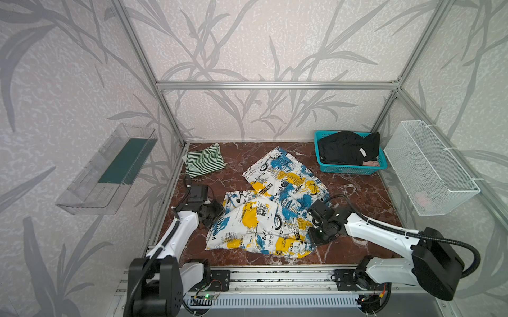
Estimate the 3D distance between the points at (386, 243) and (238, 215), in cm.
59.4
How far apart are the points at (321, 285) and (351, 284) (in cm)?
11.3
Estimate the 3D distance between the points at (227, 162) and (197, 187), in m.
0.456
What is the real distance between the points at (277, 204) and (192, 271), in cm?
47.7
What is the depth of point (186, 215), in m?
0.574
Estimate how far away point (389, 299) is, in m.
0.706
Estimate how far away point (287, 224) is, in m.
0.889
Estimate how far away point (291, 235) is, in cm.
84.5
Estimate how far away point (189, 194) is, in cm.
69.1
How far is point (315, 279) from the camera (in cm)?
76.5
